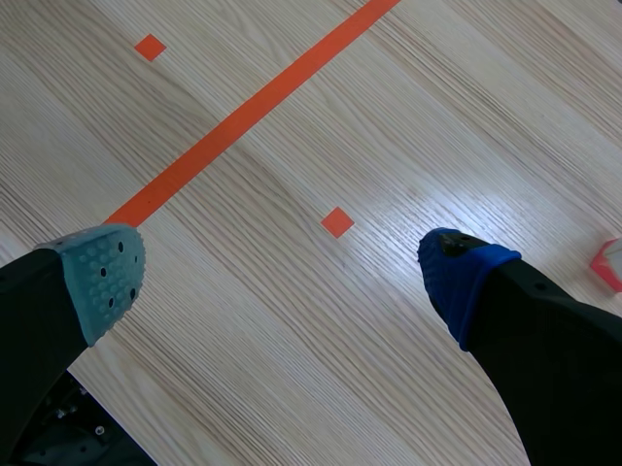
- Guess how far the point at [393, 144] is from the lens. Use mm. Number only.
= 329
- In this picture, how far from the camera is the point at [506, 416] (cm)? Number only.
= 28.4
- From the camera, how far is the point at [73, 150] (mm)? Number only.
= 294
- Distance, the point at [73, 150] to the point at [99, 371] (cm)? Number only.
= 16.8
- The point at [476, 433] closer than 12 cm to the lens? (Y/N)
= N.
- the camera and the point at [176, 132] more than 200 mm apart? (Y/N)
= Y.
